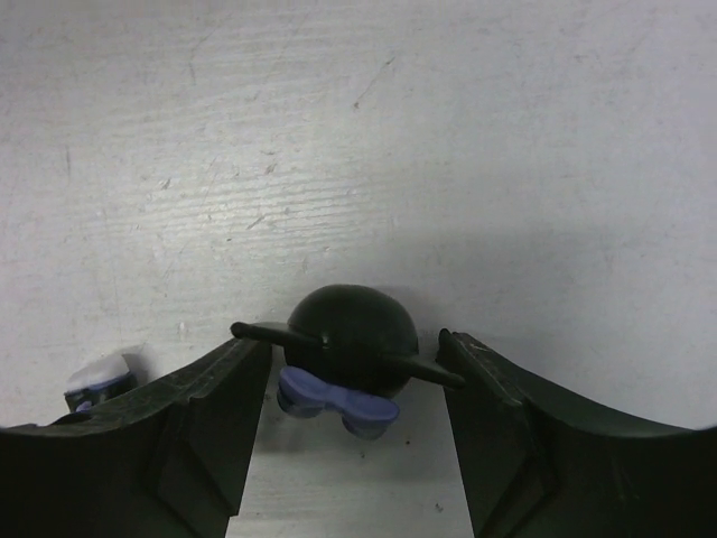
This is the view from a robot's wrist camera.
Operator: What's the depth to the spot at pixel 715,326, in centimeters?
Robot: About 15.0 centimeters
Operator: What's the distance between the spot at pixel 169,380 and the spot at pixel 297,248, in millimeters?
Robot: About 68 millimeters
